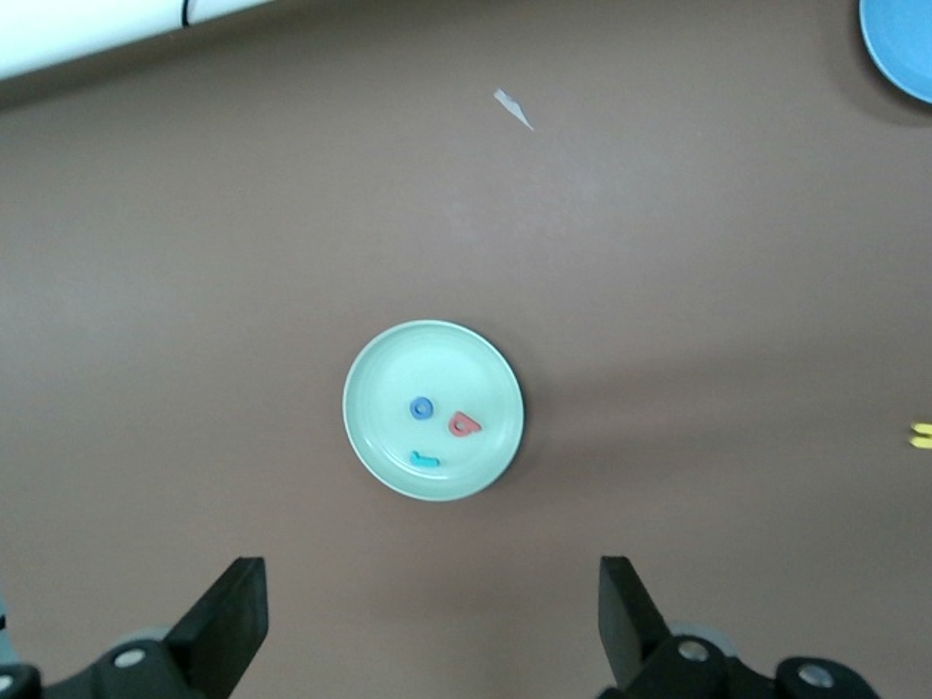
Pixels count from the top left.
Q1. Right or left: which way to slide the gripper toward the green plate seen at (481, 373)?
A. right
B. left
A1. A

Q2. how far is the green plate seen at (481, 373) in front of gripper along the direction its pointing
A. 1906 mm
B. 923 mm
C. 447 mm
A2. C

